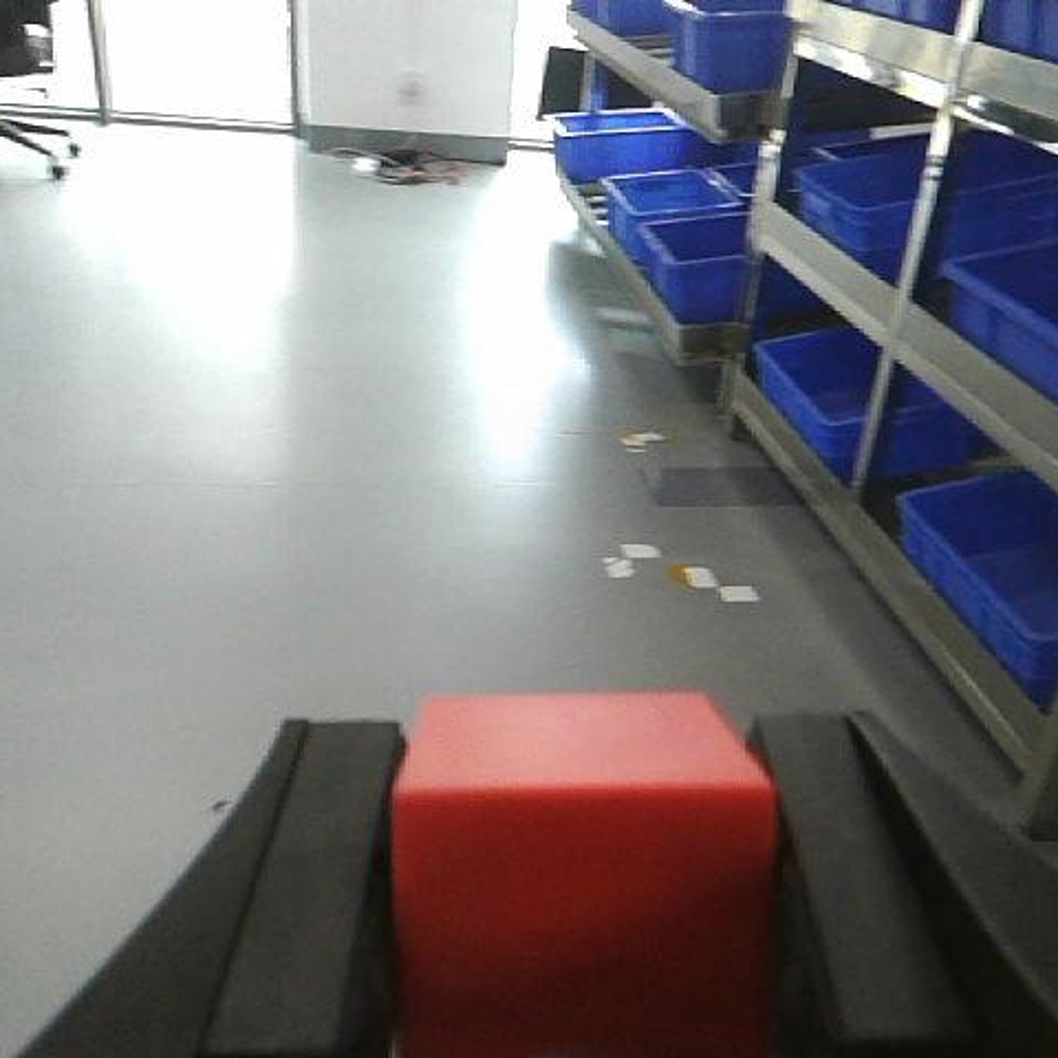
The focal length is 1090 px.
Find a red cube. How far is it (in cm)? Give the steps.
Position in the image: (585, 838)
Edges: (395, 875), (770, 875)
Apparent size = 770 - 395 = 375 px
True size ≈ 3.2 cm
Depth = focal length × true size / apparent size = 1090 × 3.2 / 375 = 9.3 cm
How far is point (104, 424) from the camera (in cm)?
236.1
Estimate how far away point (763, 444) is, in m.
2.410
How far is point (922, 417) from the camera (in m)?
2.094
